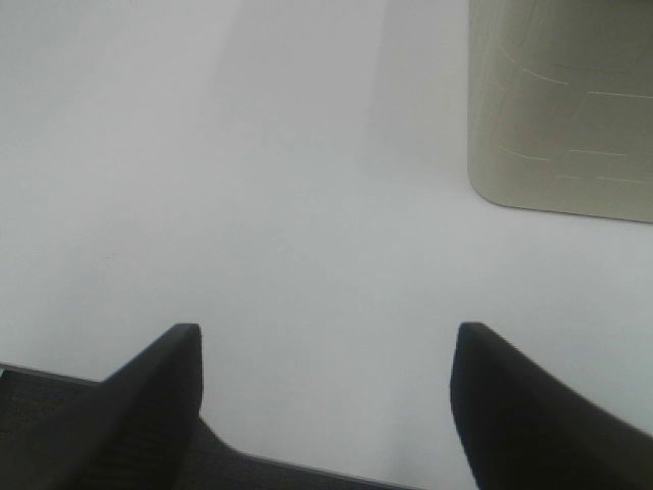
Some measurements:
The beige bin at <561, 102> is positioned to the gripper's right.
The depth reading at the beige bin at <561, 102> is 300 mm.
